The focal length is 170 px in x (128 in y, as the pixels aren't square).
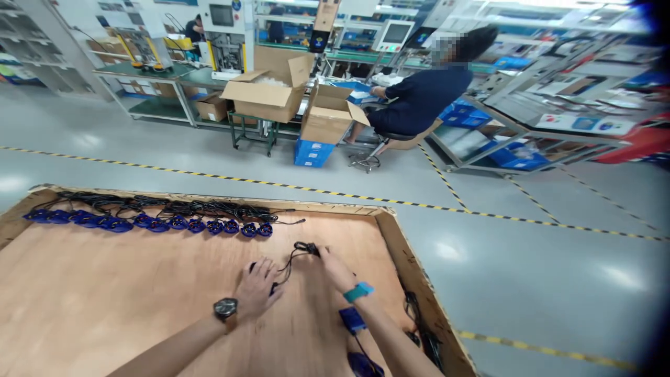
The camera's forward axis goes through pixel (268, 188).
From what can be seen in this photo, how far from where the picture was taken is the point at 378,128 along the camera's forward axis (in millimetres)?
1619

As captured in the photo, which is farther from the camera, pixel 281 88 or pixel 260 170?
pixel 260 170

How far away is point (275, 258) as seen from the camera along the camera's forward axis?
19.80 inches

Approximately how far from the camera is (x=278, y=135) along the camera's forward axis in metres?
2.155

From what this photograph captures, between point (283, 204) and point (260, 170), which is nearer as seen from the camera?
point (283, 204)

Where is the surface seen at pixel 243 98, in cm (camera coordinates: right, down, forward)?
(-19.9, -95.7, 132.5)

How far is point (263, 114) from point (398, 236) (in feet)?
4.833

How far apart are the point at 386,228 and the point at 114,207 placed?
3.216 ft

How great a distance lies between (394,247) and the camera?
556 mm

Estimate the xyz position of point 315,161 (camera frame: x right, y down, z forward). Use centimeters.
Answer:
(56.8, -42.3, 196.9)

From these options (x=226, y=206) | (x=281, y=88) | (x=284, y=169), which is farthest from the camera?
(x=284, y=169)

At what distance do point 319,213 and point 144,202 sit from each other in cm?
64.4

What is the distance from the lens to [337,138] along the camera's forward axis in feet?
5.260

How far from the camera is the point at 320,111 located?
1.439 meters

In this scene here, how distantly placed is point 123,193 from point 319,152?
1.697m

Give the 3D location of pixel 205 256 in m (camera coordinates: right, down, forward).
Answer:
(-0.187, 0.274, 0.495)

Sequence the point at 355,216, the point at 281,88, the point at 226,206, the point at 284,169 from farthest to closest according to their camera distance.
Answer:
the point at 284,169
the point at 281,88
the point at 355,216
the point at 226,206

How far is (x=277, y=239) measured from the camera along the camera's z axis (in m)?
0.539

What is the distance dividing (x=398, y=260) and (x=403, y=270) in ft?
0.119

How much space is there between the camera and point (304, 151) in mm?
1779

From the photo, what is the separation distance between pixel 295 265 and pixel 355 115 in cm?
161.3

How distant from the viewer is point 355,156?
2192mm
